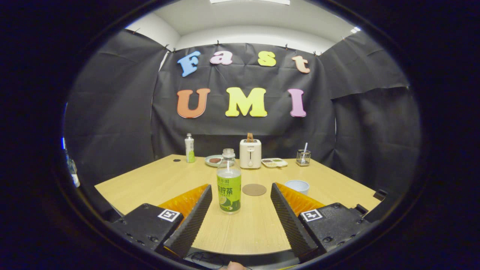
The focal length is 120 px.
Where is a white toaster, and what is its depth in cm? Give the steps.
Pixel: (250, 153)
Endpoints: (239, 151), (261, 151)
Apparent span = 261 - 239 = 22 px
True span ≈ 12.2 cm
Depth = focal length * true span / apparent span = 120 * 12.2 / 22 = 66.5 cm
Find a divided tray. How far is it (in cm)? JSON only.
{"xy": [275, 162], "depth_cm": 74.0}
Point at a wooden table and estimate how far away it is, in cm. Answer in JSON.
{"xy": [149, 179], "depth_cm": 38.3}
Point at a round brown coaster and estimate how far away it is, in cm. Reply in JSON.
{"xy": [254, 189], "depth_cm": 41.4}
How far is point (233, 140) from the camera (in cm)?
96.0
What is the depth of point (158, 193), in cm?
30.0
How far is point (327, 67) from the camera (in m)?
0.85
